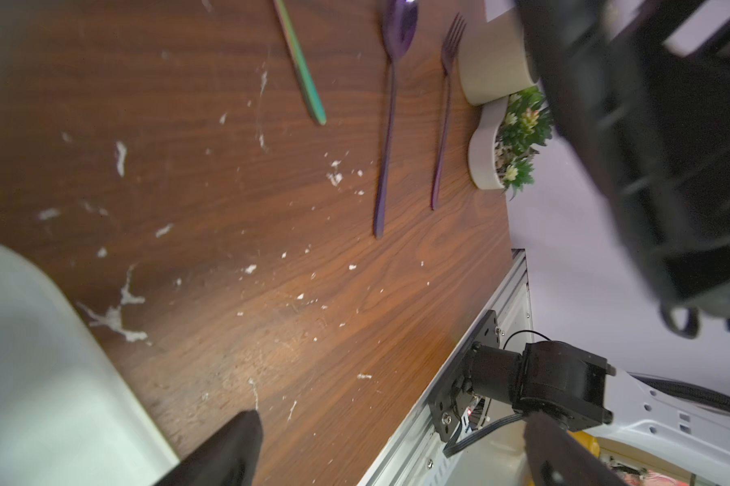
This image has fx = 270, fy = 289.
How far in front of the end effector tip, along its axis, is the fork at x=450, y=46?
The fork at x=450, y=46: 358 millimetres.

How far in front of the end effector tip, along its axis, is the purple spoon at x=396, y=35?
The purple spoon at x=396, y=35: 247 millimetres.

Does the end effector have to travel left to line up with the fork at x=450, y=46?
no

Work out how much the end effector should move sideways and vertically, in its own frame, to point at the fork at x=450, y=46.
It's 76 millimetres right and 162 millimetres up.

